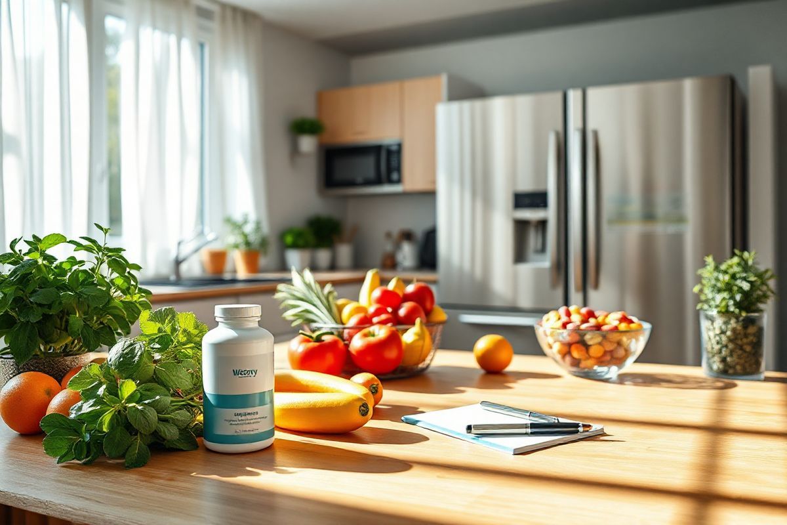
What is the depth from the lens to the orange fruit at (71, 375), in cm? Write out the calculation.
Edge pixels: (80, 365), (61, 388)
Actual size parallel to the image plane ≈ 4.8 cm
Size in the image = √((80 − 61)² + (388 − 365)²) = 30 px
Focal length ≈ 710 px
Depth = focal length × actual size / size in the image = 710 × 4.8 / 30 = 113.6 cm
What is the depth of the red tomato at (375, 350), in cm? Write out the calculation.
Edge pixels: (348, 350), (403, 350)
Actual size parallel to the image plane ≈ 10.7 cm
Size in the image = 403 − 348 = 55 px
Depth = focal length × actual size / size in the image = 710 × 10.7 / 55 = 138.1 cm
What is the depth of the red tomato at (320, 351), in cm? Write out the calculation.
Edge pixels: (287, 353), (347, 353)
Actual size parallel to the image plane ≈ 11.2 cm
Size in the image = 347 − 287 = 60 px
Depth = focal length × actual size / size in the image = 710 × 11.2 / 60 = 132.5 cm
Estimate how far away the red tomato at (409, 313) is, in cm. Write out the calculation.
Edge pixels: (396, 315), (425, 315)
Actual size parallel to the image plane ≈ 6.3 cm
Size in the image = 425 − 396 = 29 px
Depth = focal length × actual size / size in the image = 710 × 6.3 / 29 = 154.2 cm
